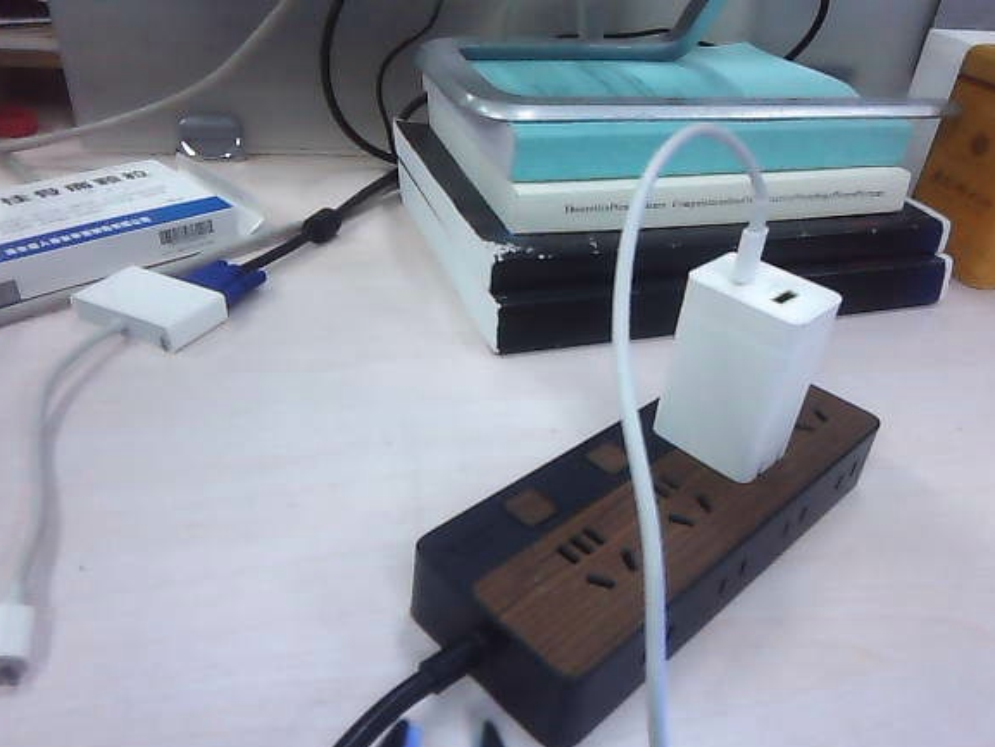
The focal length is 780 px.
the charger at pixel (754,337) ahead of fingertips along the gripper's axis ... 16.8 cm
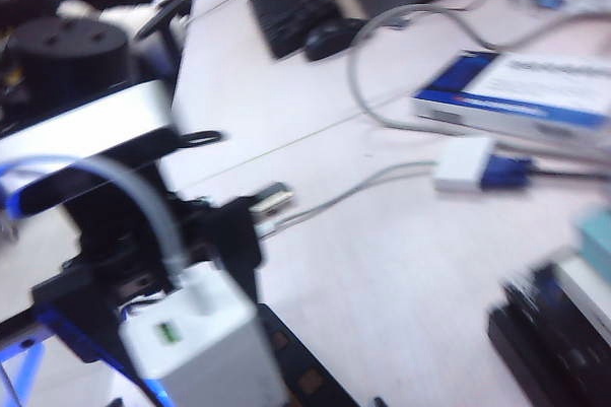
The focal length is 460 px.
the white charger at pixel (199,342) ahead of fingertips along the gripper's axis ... 5.8 cm
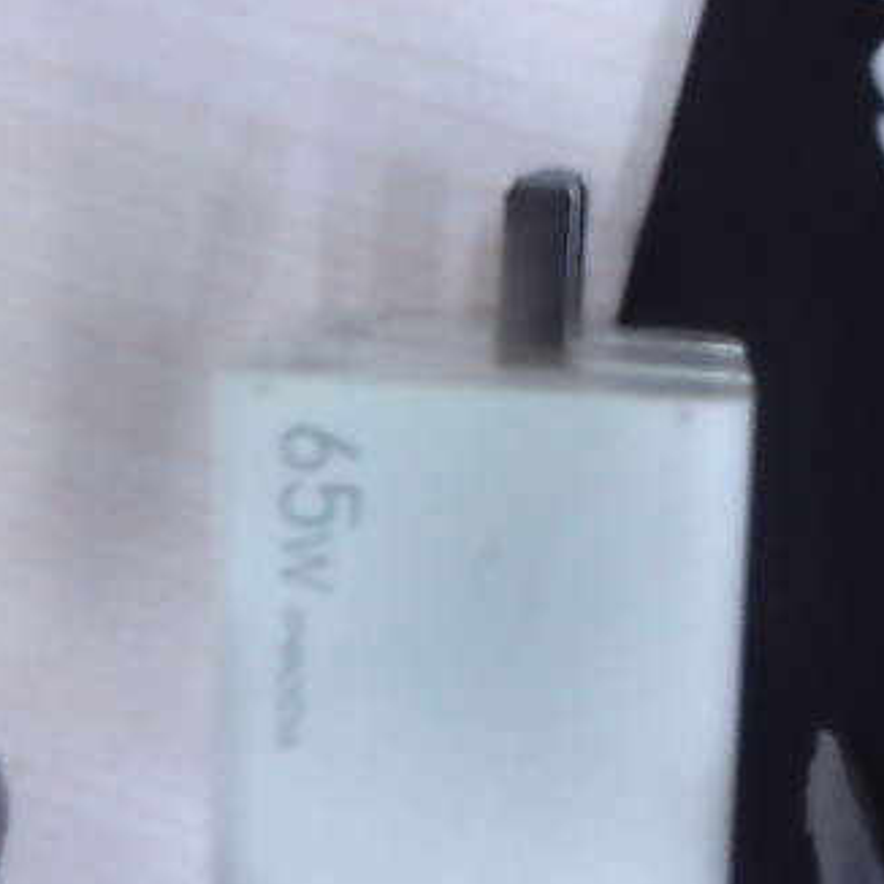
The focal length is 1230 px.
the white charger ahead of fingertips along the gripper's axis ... 1.0 cm
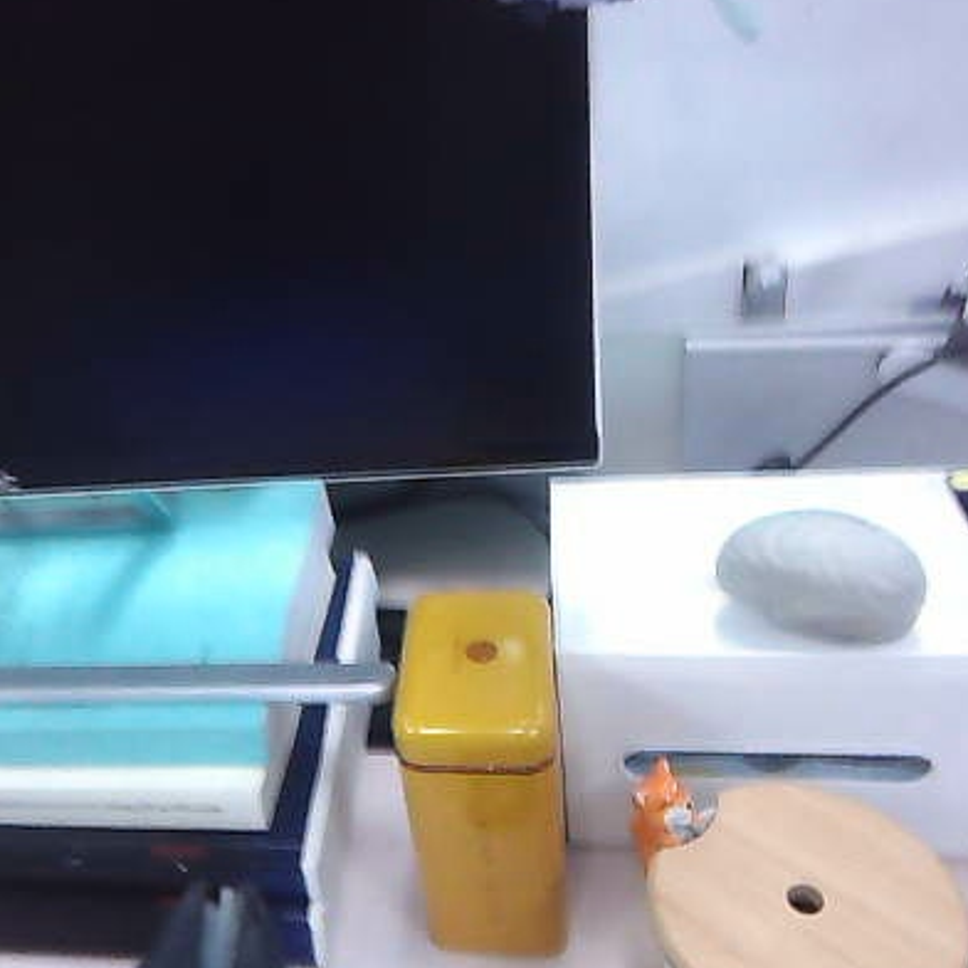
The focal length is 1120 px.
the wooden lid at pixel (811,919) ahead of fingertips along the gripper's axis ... 19.0 cm
